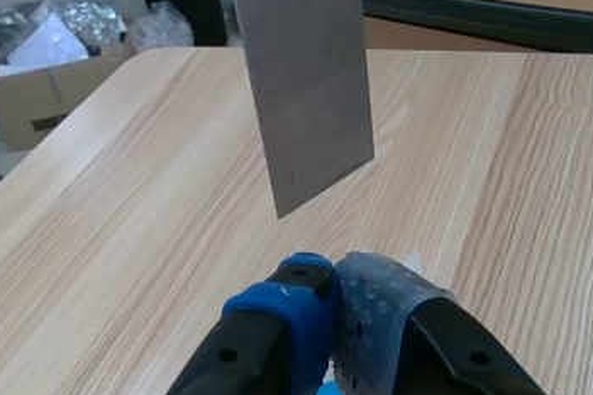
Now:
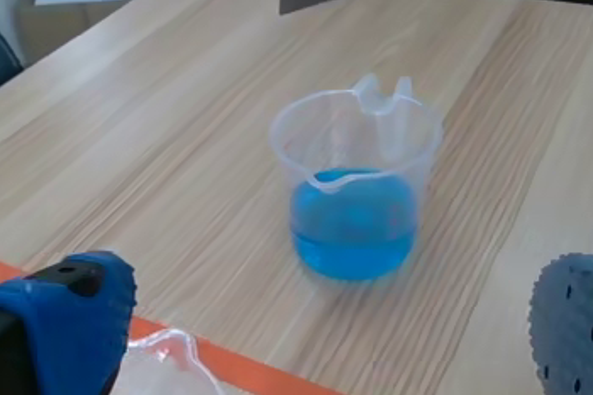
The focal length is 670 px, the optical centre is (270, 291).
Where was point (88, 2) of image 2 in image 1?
[54, 66]
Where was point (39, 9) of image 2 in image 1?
[4, 80]
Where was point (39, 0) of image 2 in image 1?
[3, 71]
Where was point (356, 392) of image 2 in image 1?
out of view
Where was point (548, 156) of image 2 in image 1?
out of view
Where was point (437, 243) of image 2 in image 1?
out of view
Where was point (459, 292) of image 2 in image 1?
out of view
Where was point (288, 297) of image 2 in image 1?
out of view
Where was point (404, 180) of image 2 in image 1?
out of view
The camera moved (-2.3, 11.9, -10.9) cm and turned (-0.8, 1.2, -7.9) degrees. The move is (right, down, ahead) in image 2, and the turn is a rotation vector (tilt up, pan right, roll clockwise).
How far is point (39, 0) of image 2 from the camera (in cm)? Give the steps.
Match in image 1: (3, 71)
Lens distortion: small
Without the rotation = (3, 71) rotated by (0.8, -1.2, 7.9) degrees = (19, 23)
Disparity in y = 23 - 0 = 23 px
Pixels from centre = 23 - 291 = -268 px
Depth = (focal length * move down - pixels from centre * move ahead) / disparity = (670 * 11.9 - (-268) * (-10.9)) / 23 = (7973 - 2921.2) / 23 = 5051.8 / 23 = 219.6 cm
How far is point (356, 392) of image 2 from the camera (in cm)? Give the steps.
Match in image 1: out of view, so can't triangulate
Depth by eye ~ 34.8 cm
